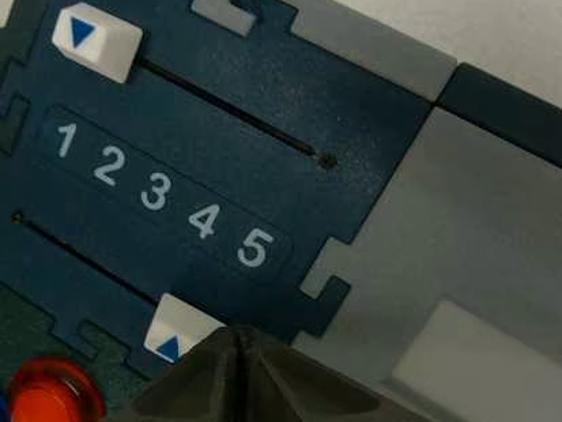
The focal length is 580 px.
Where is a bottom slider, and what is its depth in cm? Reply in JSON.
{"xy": [181, 330], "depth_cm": 14.7}
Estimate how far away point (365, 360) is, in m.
0.145
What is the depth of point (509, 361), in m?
0.134
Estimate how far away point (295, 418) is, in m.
0.087
